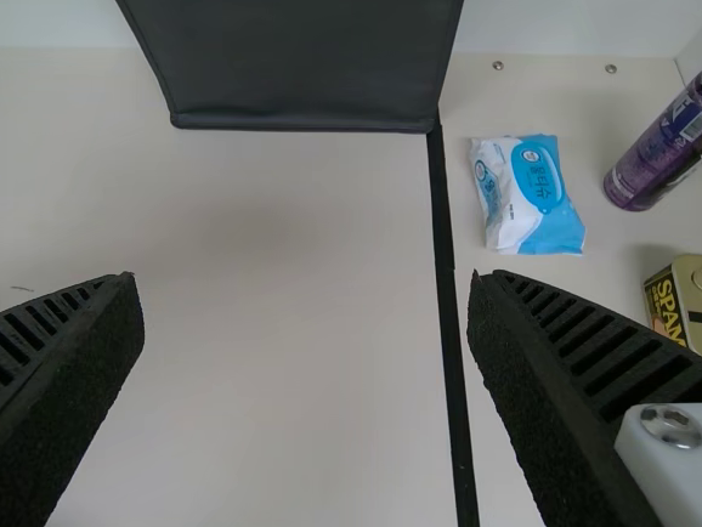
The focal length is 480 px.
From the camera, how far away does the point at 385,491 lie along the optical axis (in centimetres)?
39.0

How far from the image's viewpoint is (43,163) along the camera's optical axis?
50.3 centimetres

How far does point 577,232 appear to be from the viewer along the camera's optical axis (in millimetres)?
448

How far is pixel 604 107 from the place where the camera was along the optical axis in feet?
1.857

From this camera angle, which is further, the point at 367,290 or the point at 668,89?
the point at 668,89

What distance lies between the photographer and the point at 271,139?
52.6 centimetres

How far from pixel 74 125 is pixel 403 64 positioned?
0.371 meters

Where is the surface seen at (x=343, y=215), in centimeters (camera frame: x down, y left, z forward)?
(-4.9, 0.8, 49.0)

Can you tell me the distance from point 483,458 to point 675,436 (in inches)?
14.81

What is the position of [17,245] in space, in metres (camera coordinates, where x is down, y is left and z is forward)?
(-0.017, 0.333, 0.463)

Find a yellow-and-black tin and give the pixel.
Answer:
(691, 306)

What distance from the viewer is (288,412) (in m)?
0.411

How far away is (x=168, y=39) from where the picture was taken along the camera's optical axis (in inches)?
16.68

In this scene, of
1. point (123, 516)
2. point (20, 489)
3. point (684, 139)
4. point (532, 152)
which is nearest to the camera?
point (20, 489)

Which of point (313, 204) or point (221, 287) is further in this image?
point (313, 204)

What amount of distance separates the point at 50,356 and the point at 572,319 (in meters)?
0.094

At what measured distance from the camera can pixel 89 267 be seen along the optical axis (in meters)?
0.458

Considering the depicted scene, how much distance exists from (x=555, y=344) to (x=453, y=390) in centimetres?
35.7
